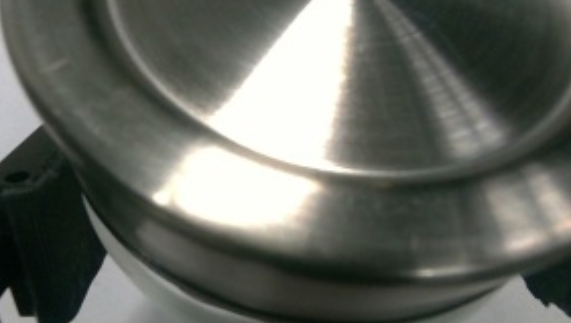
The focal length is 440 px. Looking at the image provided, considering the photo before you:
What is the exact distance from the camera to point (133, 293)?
0.134 metres

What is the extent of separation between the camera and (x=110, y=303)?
0.431 ft

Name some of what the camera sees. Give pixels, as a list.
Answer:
- lid [346,74]

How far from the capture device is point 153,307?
0.132m

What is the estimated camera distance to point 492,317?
13.6 cm

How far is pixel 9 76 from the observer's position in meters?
0.173
